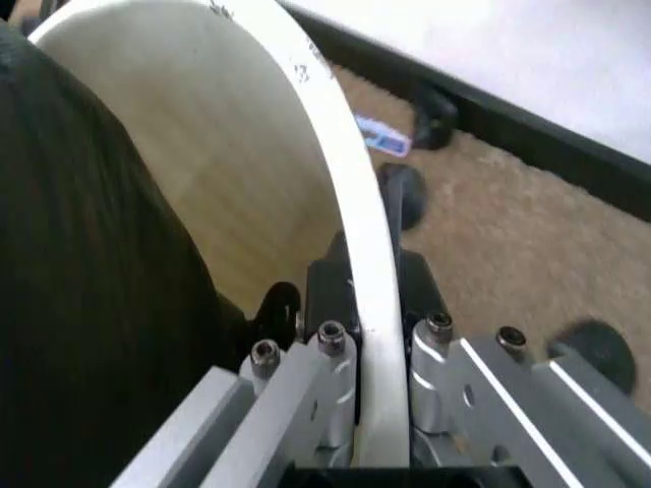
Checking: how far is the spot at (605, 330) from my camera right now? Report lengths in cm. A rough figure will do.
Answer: 30
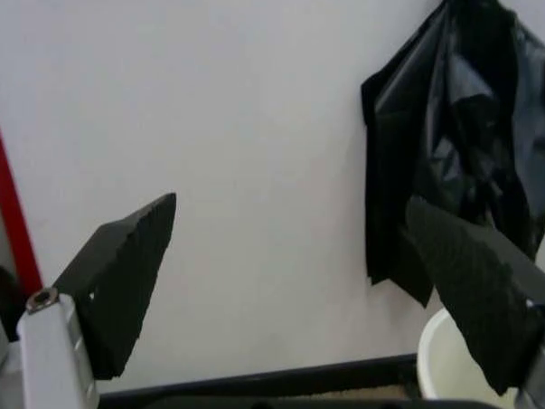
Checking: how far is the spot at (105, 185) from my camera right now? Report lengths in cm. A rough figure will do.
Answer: 48
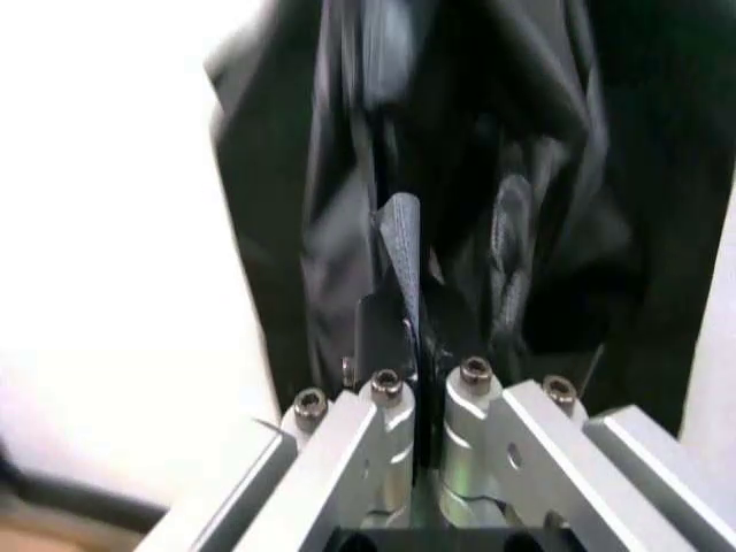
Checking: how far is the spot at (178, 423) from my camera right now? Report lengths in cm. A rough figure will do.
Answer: 44
